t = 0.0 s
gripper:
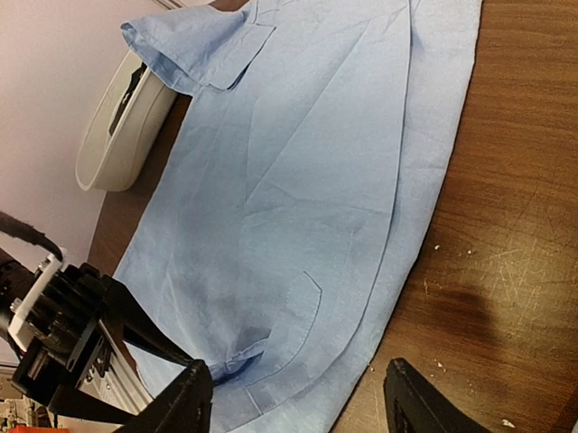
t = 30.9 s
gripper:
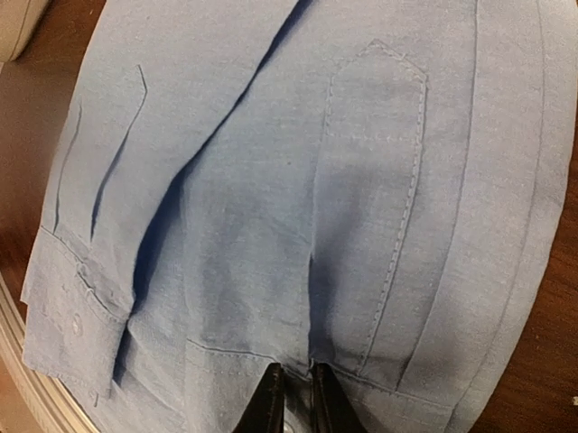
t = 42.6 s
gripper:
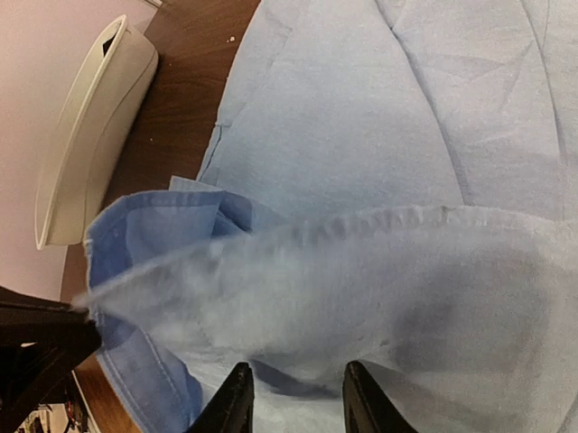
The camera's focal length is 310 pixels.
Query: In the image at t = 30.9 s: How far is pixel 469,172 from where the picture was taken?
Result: About 2.9in from the camera.
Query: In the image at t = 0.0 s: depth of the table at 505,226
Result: Approximately 6.2in.
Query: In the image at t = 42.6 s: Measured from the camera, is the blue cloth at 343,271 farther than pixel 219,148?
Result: No.
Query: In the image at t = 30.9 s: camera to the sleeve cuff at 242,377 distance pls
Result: Looks like 3.8in.
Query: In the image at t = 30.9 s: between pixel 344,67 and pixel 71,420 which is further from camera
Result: That would be pixel 71,420.
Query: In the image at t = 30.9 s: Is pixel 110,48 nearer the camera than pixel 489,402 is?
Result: No.
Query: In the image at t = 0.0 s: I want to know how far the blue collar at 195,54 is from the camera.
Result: About 15.5in from the camera.
